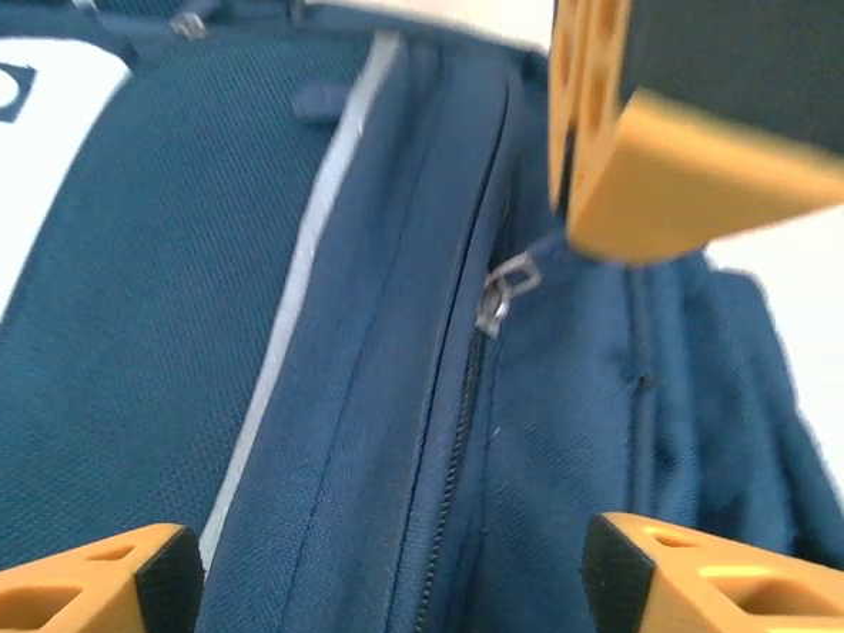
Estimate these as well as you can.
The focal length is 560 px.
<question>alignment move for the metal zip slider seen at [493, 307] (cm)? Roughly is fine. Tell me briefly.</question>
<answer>3 cm right and 2 cm up, then it's aligned.</answer>
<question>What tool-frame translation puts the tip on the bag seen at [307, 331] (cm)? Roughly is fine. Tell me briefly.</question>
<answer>I'd say 2 cm left, 1 cm up and 5 cm forward.</answer>
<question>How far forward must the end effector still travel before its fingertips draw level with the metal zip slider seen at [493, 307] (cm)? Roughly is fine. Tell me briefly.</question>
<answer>The metal zip slider seen at [493, 307] is 7 cm ahead.</answer>
